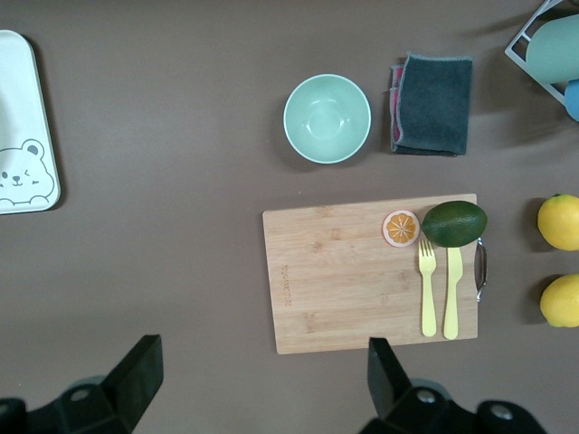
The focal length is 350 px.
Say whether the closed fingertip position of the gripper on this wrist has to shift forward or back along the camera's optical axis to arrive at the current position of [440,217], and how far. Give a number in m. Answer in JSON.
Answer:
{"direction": "forward", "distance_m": 0.328}

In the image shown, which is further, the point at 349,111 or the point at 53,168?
the point at 53,168

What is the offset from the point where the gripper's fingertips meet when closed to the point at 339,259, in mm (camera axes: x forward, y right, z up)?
(387, 86, -5)

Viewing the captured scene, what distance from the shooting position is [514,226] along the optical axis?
1.810ft

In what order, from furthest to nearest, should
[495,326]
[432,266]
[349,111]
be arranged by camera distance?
[495,326], [432,266], [349,111]

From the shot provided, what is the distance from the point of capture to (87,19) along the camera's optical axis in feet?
1.705

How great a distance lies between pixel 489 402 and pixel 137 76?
23.06 inches

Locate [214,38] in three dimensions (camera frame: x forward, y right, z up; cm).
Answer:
(52.0, -11.5, 27.0)

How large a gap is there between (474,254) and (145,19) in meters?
0.619

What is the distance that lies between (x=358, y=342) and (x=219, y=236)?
28.5 centimetres

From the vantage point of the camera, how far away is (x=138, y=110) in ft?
1.761

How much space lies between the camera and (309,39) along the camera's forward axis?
51.8 cm

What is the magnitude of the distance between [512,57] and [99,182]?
0.659 m

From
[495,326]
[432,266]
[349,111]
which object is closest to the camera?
[349,111]

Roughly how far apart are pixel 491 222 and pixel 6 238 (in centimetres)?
78.6

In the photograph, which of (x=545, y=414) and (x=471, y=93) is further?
(x=545, y=414)

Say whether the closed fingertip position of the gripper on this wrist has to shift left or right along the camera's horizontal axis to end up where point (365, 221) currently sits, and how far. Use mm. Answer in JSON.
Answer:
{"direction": "right", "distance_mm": 124}

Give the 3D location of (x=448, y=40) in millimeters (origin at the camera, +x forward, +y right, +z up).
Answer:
(515, 232, 265)

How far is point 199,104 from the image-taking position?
534 millimetres

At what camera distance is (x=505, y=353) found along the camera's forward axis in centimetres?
58.2

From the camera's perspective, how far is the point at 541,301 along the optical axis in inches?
21.69

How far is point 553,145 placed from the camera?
1.749 feet

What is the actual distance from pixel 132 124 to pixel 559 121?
2.149ft

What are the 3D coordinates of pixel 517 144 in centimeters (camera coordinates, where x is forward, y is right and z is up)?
(53.4, 34.7, 11.4)

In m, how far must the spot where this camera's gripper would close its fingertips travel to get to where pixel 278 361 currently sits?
0.464

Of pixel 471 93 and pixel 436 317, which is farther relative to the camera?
pixel 436 317

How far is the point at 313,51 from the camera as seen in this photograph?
1.708 ft
